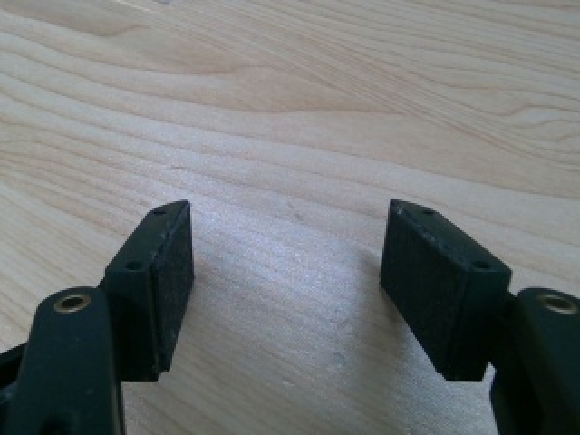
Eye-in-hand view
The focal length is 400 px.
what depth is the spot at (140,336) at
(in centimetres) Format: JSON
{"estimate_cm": 6.6}

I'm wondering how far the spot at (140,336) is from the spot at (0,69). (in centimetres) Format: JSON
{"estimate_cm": 13.7}

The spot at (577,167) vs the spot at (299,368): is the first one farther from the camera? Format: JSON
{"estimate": true}

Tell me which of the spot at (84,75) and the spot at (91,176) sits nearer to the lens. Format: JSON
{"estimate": "spot at (91,176)"}

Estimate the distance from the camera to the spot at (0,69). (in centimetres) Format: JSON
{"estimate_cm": 14.1}

